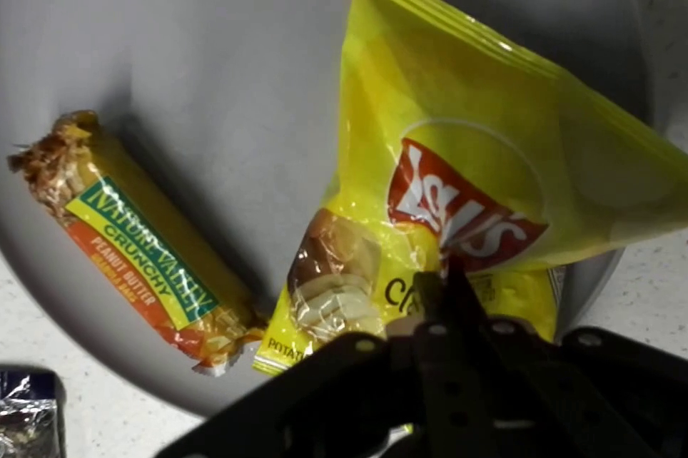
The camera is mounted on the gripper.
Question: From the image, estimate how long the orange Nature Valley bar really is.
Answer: about 117 millimeters

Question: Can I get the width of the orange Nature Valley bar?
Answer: about 41 millimeters

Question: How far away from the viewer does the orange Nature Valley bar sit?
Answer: about 206 millimeters

